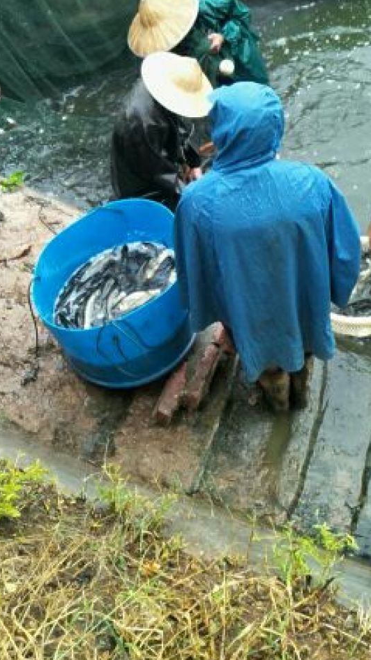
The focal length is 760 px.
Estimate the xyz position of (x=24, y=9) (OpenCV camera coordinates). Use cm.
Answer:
(-157, -311, 718)

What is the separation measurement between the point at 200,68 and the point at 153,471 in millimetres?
2485

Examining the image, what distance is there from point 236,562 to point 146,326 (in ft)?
3.85

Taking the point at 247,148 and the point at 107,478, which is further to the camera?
the point at 107,478

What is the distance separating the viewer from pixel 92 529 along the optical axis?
128 inches

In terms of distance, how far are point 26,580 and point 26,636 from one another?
0.23 meters

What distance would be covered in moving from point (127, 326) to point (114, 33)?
505 cm

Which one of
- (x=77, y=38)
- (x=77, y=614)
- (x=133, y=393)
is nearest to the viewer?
(x=77, y=614)

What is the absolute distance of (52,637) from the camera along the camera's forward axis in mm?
2788

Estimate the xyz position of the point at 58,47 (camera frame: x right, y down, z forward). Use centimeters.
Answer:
(-127, -283, 744)

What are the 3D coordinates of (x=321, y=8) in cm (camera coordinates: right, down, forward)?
(146, -345, 784)

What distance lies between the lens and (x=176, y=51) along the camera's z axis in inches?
187

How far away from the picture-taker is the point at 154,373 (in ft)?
13.3

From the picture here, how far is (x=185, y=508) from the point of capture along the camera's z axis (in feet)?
11.8

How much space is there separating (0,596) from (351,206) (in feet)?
13.8

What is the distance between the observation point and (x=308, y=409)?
4.25 m

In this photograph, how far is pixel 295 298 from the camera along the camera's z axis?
11.3ft

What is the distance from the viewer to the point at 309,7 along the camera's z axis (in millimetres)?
7914

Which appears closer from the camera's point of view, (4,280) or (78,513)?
(78,513)

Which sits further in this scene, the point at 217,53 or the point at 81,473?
the point at 217,53

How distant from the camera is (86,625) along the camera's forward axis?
2.80m

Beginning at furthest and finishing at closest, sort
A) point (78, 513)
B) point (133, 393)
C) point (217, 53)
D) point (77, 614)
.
point (217, 53)
point (133, 393)
point (78, 513)
point (77, 614)

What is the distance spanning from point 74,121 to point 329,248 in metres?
4.61
